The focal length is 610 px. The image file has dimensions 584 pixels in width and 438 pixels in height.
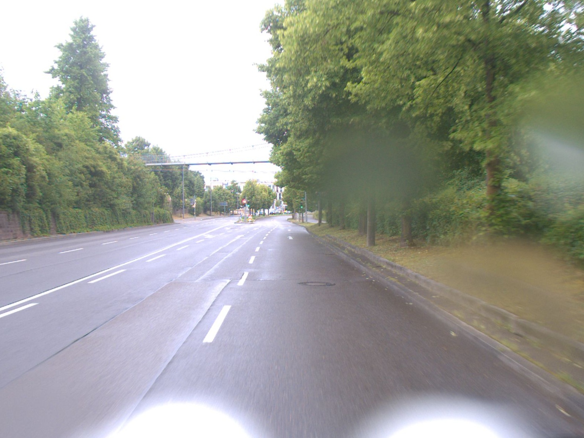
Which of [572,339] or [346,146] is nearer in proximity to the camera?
[572,339]

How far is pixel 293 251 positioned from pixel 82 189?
66.3ft

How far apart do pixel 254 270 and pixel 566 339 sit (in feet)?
37.4

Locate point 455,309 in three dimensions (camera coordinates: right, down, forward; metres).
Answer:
(2.40, 1.26, 8.89)

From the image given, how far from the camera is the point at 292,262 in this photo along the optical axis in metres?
19.6

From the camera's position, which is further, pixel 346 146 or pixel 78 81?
pixel 78 81

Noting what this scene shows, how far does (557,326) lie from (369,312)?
11.7 ft

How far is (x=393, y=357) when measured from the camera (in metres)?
6.67

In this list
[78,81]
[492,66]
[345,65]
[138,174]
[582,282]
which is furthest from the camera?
[78,81]

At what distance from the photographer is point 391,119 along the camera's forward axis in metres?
17.3

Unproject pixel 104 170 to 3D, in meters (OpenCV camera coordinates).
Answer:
(-12.98, -3.16, 42.66)

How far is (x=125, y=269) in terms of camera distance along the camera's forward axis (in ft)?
53.6

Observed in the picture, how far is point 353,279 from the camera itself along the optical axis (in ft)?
47.9

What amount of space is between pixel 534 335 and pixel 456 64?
23.2 ft

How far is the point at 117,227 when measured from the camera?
150ft

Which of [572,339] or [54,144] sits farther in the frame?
[54,144]

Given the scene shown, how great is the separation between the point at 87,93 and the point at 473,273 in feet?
196

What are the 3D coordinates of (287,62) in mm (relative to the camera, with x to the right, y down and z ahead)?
(-76, -2816, 11524)

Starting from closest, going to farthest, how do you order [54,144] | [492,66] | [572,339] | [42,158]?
[572,339], [492,66], [42,158], [54,144]

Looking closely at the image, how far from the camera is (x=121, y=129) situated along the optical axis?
2834 inches

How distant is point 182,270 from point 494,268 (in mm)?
8332

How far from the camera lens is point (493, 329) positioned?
7.38 metres

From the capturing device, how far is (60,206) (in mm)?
34600
